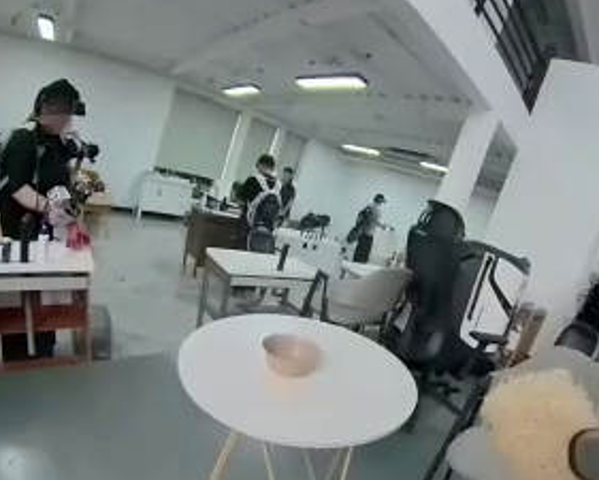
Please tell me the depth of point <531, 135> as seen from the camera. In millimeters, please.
3086

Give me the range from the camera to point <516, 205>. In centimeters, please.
306.6

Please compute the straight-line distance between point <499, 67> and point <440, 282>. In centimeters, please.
254.2

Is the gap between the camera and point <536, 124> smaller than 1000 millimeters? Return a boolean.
false

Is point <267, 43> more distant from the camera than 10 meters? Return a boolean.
false

